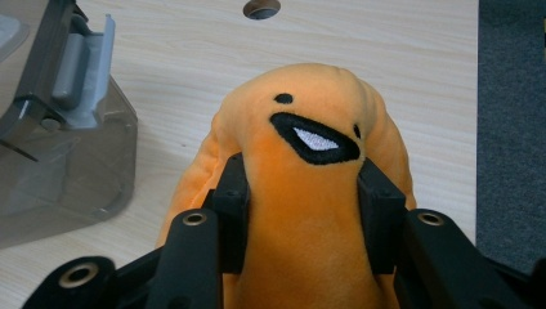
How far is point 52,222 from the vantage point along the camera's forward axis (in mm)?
214

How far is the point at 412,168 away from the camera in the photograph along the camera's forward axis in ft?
0.762

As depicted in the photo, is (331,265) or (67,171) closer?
(331,265)

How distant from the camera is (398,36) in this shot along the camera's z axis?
31.1cm

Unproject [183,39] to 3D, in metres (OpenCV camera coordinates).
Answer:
(-0.113, -0.145, 0.353)

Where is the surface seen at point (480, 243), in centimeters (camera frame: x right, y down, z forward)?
(58.2, 25.1, 77.5)

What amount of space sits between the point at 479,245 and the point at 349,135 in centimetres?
92.3

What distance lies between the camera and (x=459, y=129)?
0.245 m

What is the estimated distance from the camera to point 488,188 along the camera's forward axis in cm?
84.3

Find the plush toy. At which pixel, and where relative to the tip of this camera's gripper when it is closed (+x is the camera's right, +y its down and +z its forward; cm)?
(309, 193), offset (0.1, 0.4, -3.5)

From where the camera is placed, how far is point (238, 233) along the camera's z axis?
0.074 meters

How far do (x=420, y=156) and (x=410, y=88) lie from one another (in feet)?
0.252

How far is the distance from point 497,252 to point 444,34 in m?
0.743

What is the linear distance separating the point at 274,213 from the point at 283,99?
3.5 cm

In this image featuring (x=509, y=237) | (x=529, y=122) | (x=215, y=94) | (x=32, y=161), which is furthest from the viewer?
(x=529, y=122)

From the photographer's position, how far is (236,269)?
0.077 m

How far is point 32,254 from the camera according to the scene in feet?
0.765

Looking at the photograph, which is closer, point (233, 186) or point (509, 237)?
point (233, 186)
